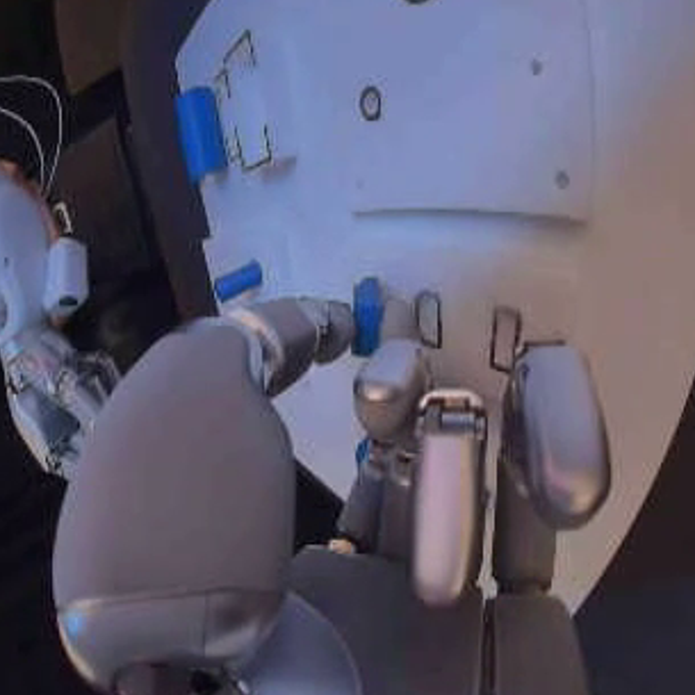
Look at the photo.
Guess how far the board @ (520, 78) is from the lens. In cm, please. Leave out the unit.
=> 8.3
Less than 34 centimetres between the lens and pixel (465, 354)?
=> Yes
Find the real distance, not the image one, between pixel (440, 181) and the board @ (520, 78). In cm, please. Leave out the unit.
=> 4.6
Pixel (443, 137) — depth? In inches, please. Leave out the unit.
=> 4.4
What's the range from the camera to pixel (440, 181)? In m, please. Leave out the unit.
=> 0.118
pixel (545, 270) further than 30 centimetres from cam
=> No
